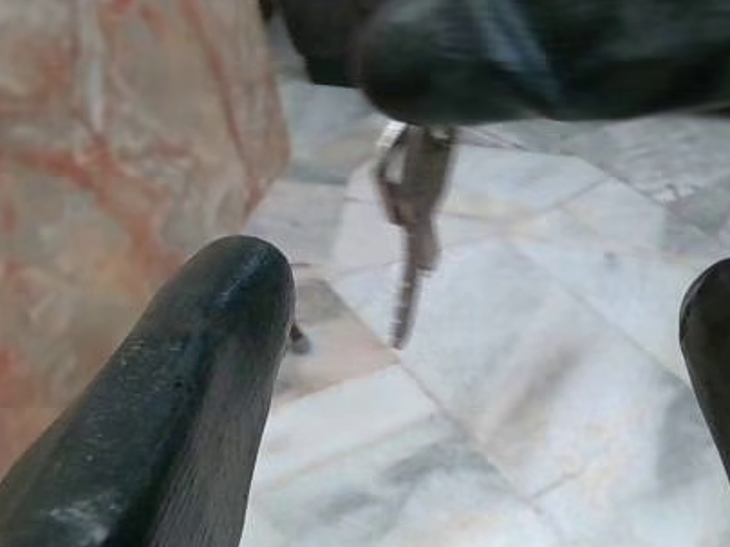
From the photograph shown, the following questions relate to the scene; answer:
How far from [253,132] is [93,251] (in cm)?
34.6

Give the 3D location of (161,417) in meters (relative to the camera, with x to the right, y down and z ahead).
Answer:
(-0.017, 0.012, 0.064)

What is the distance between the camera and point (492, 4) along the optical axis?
9.7 cm

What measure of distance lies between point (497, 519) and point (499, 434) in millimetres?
128

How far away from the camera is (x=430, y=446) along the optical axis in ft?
3.28

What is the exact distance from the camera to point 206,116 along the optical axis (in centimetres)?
92.7

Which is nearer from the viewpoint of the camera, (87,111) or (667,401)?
(87,111)

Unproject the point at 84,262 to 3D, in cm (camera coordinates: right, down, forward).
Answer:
(-27.7, -1.1, 75.4)

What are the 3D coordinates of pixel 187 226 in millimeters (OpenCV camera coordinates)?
(-214, -57, 913)

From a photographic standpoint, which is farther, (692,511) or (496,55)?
(692,511)

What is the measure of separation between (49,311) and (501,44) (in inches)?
27.47

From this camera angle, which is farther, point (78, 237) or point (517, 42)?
point (78, 237)

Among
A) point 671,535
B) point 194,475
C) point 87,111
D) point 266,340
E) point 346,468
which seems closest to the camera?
point 194,475

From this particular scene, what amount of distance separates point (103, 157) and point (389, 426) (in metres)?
0.52

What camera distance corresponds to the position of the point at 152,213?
84.7 cm

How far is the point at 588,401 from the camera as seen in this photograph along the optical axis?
102.5cm

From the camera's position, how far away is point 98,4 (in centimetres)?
73.5

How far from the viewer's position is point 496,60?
9.8 centimetres

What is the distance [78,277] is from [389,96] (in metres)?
0.70

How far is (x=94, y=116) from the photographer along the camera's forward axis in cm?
74.7

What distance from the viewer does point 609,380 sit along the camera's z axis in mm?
1051

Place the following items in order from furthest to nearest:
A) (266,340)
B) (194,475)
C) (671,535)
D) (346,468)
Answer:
(346,468)
(671,535)
(266,340)
(194,475)

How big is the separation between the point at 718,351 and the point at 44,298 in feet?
2.33
